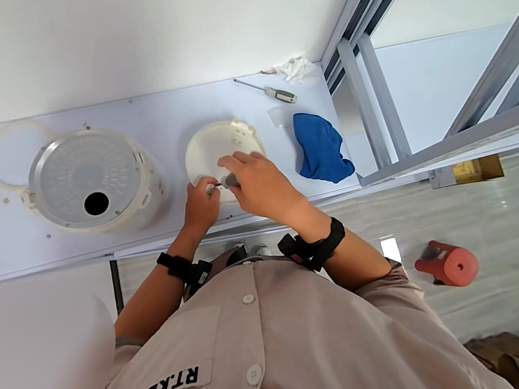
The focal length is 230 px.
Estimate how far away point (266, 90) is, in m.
0.658
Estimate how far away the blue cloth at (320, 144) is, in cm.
61.3
